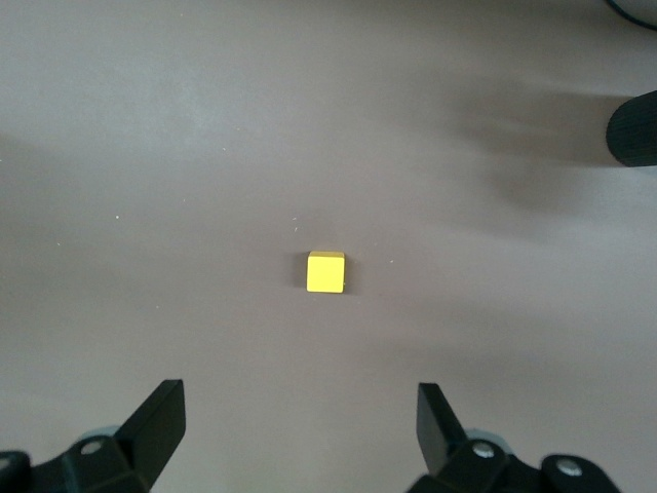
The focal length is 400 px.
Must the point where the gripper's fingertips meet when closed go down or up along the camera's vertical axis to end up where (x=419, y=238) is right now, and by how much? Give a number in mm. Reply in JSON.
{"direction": "up", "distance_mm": 73}

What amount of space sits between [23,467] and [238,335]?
20.06 inches

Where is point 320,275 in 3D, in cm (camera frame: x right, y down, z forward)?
(-1.4, 3.7, 53.9)

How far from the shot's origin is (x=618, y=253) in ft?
1.877

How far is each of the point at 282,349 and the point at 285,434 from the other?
142 mm

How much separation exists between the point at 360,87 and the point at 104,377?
0.585 metres

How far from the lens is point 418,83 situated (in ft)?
1.788

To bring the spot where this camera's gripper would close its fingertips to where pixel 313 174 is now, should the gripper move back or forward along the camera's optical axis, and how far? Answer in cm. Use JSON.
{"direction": "forward", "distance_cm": 40.2}

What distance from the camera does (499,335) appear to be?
593 millimetres

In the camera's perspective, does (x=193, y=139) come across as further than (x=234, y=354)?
No

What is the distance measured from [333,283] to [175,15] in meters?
0.426

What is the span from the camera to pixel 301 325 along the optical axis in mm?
598

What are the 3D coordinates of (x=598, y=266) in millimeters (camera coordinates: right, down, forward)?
(391, 27, 575)

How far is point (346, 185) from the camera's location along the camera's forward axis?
56.7 centimetres

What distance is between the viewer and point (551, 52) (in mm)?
536

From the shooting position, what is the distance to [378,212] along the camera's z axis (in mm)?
571

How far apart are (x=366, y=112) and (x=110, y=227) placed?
16.10 inches

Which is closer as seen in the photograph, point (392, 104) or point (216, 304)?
point (392, 104)

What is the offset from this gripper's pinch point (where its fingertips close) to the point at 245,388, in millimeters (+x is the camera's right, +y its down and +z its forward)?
(-121, 158, 451)

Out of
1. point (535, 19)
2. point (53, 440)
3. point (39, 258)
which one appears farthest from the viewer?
point (53, 440)

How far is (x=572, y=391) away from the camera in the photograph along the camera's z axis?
602 millimetres

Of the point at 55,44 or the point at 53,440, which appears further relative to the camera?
the point at 53,440

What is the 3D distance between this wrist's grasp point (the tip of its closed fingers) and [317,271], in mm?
375

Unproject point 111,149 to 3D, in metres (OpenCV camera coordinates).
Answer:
(-0.316, -0.142, 0.567)

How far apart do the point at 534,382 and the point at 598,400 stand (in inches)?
4.11

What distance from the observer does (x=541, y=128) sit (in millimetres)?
550

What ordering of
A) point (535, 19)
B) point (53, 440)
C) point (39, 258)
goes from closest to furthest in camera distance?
point (535, 19) < point (39, 258) < point (53, 440)
